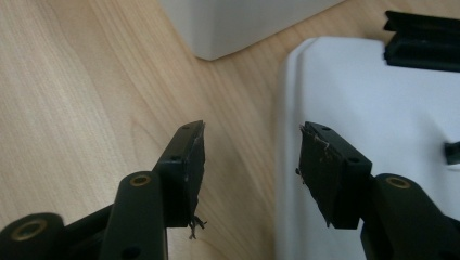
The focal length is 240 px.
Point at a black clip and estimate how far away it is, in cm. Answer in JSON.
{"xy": [423, 41], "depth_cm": 13.1}
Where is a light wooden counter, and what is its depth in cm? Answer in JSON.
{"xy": [81, 81], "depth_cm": 14.3}
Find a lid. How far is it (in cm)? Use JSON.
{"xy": [380, 108], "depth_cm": 13.1}
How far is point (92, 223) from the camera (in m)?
0.063
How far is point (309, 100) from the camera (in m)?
0.128
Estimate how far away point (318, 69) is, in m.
0.132
